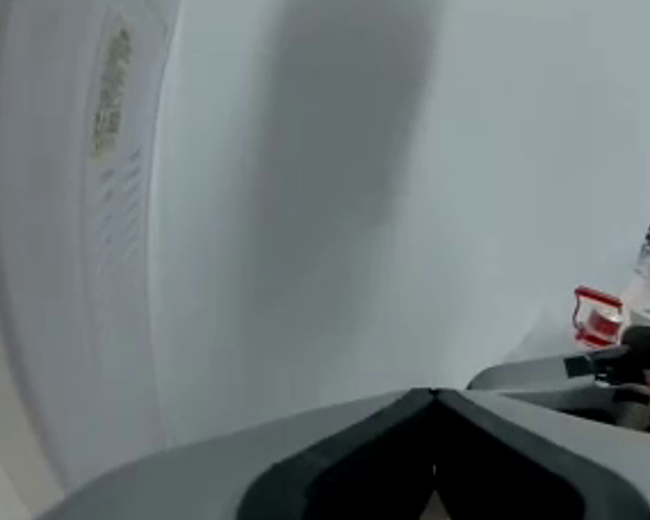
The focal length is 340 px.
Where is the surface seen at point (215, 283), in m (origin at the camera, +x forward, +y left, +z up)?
(0.401, 0.124, -0.027)

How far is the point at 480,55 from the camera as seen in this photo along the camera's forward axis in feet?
1.22

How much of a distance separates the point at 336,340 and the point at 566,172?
50.3cm

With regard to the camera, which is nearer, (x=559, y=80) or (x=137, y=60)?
(x=137, y=60)

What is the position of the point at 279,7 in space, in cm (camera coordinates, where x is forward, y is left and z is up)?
(29.8, 5.8, 24.4)

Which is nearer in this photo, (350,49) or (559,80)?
(350,49)

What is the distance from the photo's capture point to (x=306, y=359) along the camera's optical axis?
1.603 feet

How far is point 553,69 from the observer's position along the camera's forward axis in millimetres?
409

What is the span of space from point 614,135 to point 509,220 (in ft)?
1.13

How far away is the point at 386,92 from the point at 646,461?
1.304ft

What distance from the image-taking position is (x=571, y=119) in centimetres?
46.0

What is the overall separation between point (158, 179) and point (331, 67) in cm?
20.8

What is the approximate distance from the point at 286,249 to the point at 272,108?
0.519 ft

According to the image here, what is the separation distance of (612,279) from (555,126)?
58.1cm

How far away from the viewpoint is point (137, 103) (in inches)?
9.42

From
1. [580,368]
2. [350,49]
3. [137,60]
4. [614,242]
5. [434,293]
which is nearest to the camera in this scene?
[580,368]

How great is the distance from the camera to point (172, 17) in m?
0.26

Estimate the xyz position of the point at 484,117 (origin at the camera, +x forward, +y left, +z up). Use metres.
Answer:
(0.413, -0.213, 0.199)

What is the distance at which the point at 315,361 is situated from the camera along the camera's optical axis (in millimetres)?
496

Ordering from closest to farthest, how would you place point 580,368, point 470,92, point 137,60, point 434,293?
point 580,368, point 137,60, point 470,92, point 434,293

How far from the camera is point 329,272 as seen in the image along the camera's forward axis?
442mm

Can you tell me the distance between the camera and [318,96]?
0.35 metres

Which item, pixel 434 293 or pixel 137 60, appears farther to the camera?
pixel 434 293
